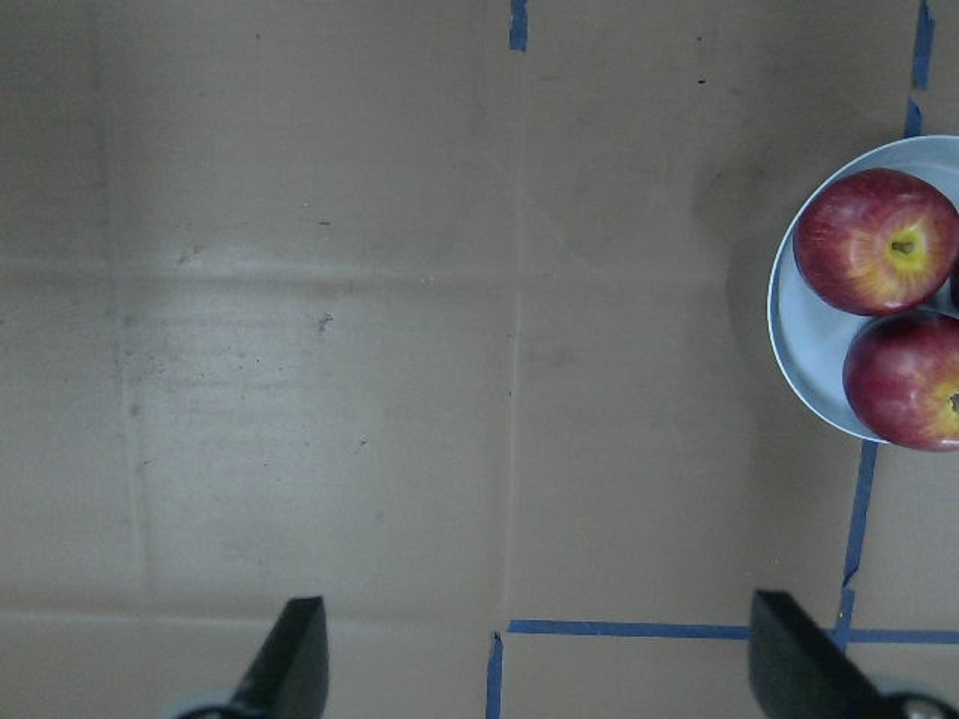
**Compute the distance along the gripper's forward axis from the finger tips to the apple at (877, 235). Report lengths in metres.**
0.209 m

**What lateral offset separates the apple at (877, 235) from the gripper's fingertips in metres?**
Right by 0.189 m

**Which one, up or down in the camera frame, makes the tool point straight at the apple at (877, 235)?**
Up

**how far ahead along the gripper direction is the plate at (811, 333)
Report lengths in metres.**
0.276 m

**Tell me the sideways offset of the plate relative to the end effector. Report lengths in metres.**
Right by 0.188 m

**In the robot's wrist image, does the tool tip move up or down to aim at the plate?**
Up

